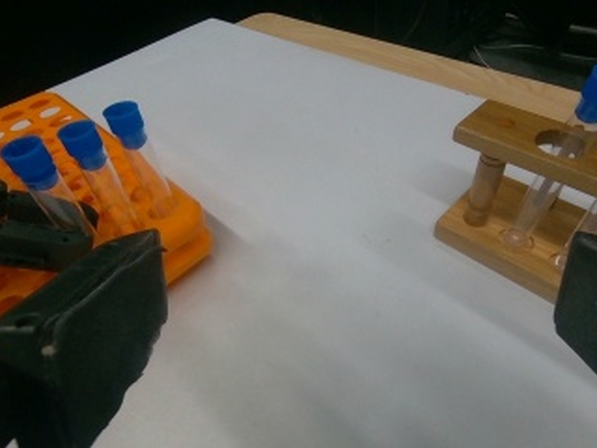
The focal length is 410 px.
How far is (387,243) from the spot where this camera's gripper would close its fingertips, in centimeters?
15.9

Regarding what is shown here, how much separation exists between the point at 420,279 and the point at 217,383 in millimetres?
130

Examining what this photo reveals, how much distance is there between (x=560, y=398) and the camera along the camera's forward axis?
18.5cm

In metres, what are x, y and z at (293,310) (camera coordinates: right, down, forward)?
(-0.003, 0.051, 0.239)

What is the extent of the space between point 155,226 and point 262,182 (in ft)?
0.366

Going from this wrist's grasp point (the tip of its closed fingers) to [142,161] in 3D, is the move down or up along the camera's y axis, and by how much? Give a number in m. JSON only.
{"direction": "up", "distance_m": 0.039}

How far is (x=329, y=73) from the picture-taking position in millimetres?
436

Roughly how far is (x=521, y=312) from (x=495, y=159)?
86 mm

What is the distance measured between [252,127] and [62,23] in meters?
0.802

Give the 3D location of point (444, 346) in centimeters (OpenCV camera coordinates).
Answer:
(7.8, 6.5, 21.1)

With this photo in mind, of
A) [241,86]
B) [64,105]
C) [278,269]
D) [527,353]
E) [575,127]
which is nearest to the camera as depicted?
[575,127]

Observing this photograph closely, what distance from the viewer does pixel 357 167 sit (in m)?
0.322

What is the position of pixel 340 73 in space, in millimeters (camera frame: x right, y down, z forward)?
(45, -161, 433)

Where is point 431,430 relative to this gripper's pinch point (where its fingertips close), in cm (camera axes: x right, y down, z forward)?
(4.7, 8.9, 7.2)

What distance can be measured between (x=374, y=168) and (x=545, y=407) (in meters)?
0.195

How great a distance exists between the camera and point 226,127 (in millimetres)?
386

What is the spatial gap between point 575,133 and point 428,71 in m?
0.316

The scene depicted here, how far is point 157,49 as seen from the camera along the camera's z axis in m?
0.537

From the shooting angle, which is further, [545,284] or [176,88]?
[176,88]

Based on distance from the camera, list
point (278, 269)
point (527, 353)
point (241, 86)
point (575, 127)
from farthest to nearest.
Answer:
point (241, 86)
point (278, 269)
point (527, 353)
point (575, 127)

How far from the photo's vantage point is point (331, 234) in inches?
10.89

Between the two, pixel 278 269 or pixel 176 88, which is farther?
pixel 176 88

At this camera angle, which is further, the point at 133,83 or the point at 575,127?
the point at 133,83

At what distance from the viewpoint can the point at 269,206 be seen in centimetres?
30.3

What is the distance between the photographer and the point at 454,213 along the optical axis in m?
0.254

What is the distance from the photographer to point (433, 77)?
0.447m

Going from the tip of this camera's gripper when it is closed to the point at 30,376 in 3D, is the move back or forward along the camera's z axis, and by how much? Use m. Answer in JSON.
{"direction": "back", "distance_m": 0.055}
